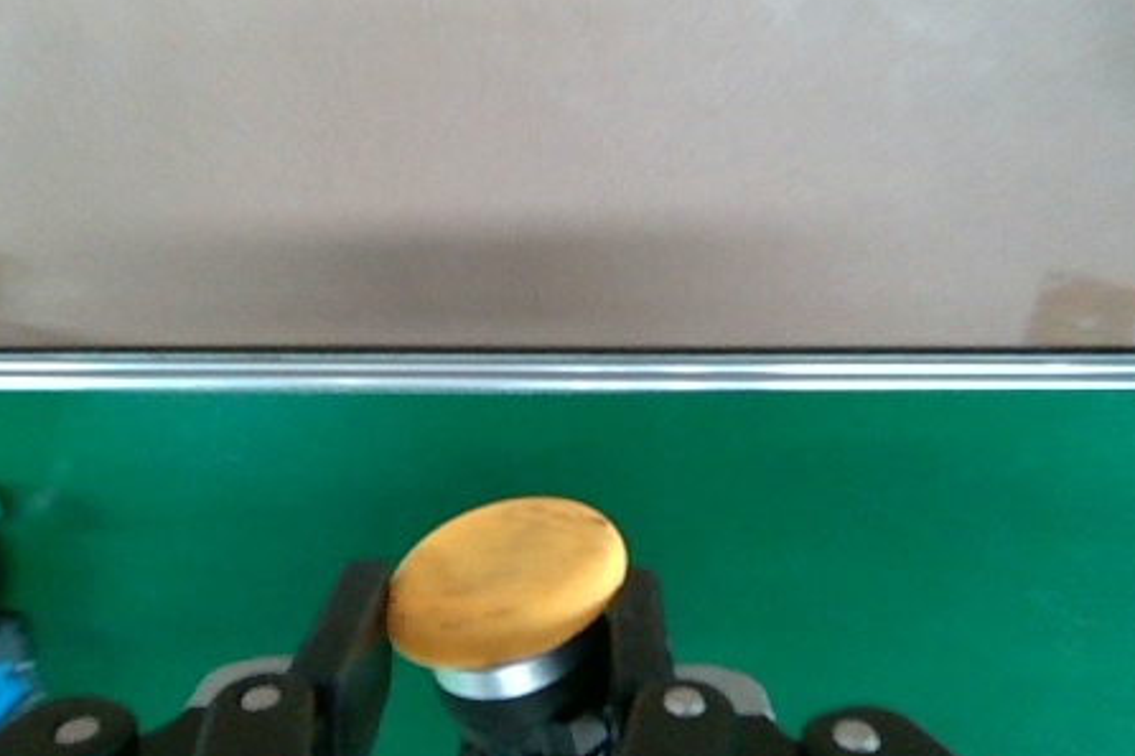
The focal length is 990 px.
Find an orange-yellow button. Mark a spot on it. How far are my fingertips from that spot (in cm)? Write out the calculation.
Where the fingertips would meet: pixel (503, 627), depth ≈ 16.4 cm
Orange-yellow button: pixel (515, 576), depth ≈ 14.3 cm
Forward = object depth - fingertip depth = 14.3 - 16.4 = -2.1 cm
Right of the fingertips ≈ 0.3 cm
Down from the fingertips ≈ -1.5 cm
Total distance = √(forward² + right² + down²) = √((-2.1)² + 0.3² + (-1.5)²) = 2.6 cm
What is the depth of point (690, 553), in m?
0.237
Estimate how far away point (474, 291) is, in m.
0.304
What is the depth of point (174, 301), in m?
0.314
